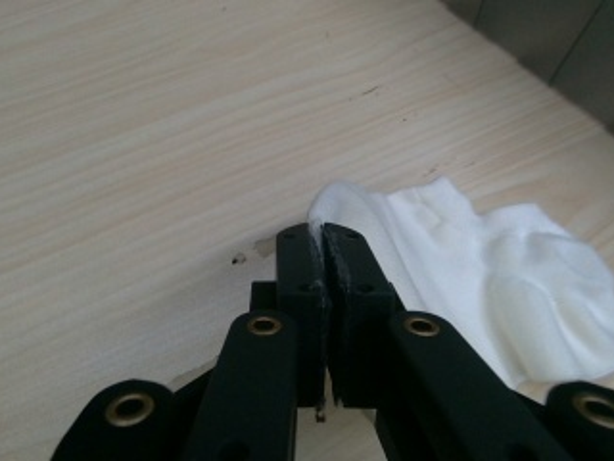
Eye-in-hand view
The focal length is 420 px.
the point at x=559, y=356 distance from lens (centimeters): 14.7
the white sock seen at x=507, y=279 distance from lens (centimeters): 16.8
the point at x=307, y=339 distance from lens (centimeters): 8.1
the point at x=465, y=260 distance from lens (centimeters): 17.4
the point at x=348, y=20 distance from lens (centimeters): 25.8
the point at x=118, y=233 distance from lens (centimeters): 17.8
